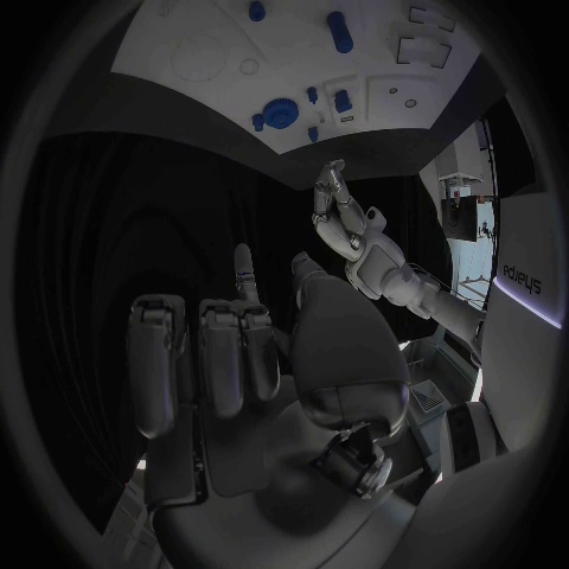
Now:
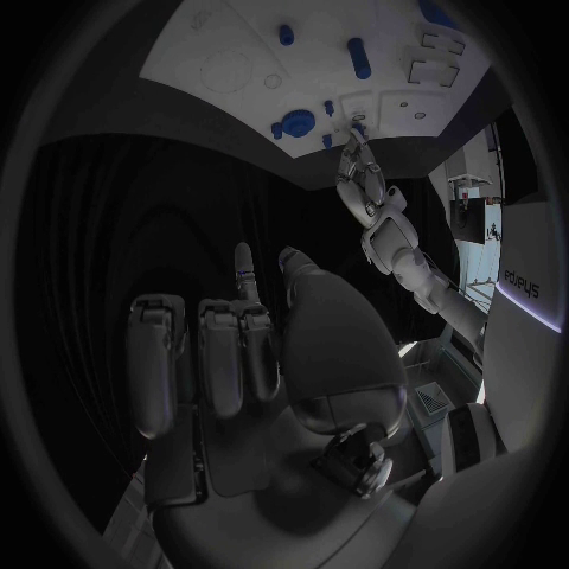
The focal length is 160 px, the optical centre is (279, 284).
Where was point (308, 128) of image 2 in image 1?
[292, 119]
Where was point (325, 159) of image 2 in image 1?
[313, 151]
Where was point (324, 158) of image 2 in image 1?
[311, 151]
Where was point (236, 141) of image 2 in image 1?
[217, 136]
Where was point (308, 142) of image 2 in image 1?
[293, 135]
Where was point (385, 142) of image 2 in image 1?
[374, 137]
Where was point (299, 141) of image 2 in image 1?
[282, 134]
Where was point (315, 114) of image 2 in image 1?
[298, 103]
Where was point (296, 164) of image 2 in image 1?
[282, 159]
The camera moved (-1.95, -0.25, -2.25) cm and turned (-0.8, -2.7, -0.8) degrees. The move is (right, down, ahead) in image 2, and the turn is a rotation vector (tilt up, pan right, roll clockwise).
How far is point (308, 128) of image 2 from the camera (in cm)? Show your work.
Match in image 1: (292, 119)
Lens distortion: too large to triangulate
Estimated depth ≈ 23.4 cm
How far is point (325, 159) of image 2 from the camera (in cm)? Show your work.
Match in image 1: (313, 151)
Lens distortion: too large to triangulate
Estimated depth ≈ 42.0 cm
